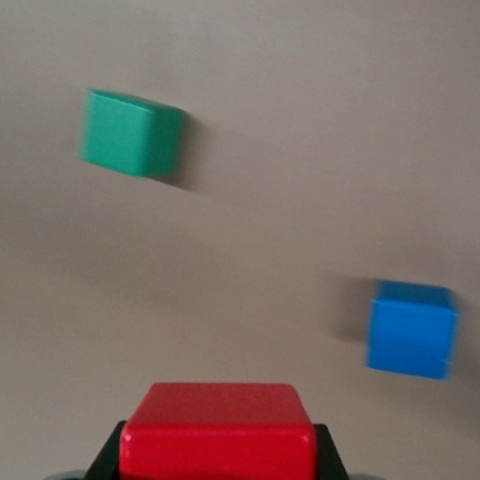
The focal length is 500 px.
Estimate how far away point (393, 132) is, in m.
0.329
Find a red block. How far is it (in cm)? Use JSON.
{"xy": [218, 456], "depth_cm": 12.9}
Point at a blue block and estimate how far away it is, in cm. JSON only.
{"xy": [414, 318], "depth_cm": 30.9}
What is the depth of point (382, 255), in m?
0.350
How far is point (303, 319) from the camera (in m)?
0.379
